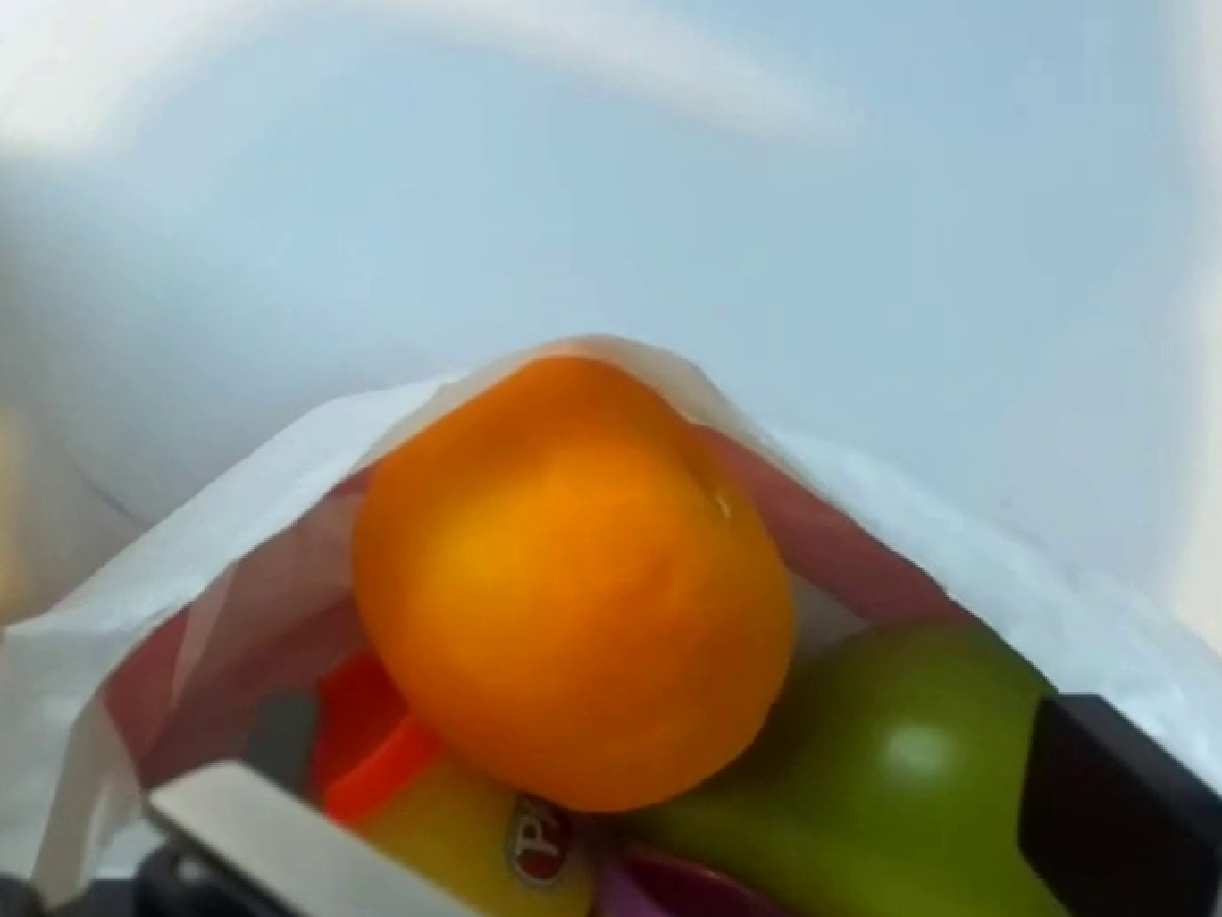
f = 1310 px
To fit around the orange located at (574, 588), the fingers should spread 60 mm.
